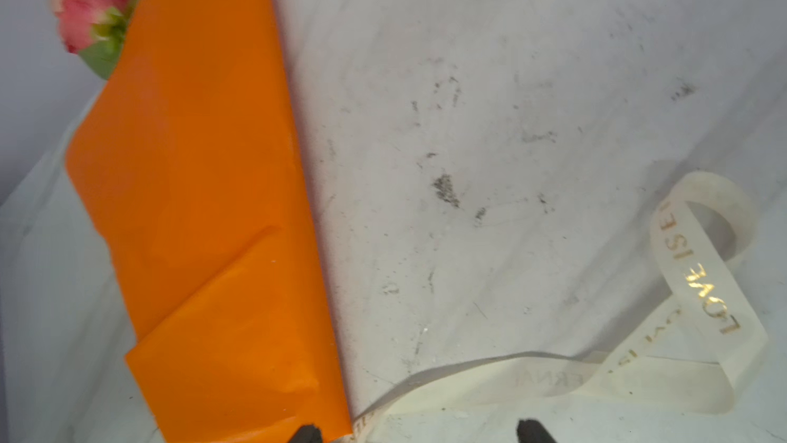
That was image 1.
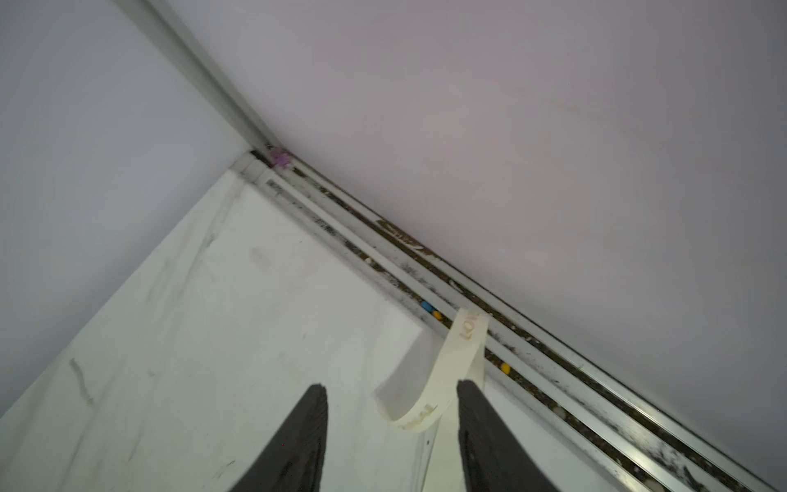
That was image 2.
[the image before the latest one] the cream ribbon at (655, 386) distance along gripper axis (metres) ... 0.08
